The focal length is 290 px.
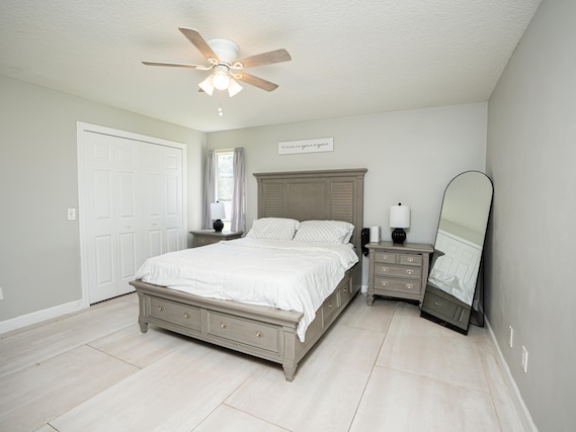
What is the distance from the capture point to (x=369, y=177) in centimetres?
415

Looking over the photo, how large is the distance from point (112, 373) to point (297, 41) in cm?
287

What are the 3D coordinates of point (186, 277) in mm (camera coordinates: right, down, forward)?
(-905, 550, 2589)

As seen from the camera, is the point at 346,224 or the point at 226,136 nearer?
the point at 346,224

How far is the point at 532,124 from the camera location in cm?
189

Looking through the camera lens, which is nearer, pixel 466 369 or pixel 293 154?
pixel 466 369

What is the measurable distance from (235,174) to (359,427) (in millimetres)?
4031

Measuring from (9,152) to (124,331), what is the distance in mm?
2120

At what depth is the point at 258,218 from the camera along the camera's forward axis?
191 inches

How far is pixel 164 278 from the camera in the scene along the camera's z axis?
2714 mm

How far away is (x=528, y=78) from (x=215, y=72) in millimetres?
2181

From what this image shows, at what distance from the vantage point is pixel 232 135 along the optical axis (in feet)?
16.9

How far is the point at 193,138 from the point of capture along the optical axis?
5.13 metres

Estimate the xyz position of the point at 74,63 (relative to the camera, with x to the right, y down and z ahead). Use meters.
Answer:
(-1.89, -1.35, 2.54)

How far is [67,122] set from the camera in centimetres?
332

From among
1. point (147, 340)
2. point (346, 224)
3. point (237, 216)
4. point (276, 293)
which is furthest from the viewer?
point (237, 216)

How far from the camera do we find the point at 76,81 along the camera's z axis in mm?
2938

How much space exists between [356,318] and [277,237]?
1495 mm

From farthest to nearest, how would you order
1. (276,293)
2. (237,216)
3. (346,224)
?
(237,216), (346,224), (276,293)

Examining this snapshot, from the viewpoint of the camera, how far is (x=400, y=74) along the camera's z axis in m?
2.79

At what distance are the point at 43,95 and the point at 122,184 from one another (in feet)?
4.26

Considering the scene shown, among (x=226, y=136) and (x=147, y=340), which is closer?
(x=147, y=340)

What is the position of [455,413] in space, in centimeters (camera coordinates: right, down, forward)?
(103, 122, 184)
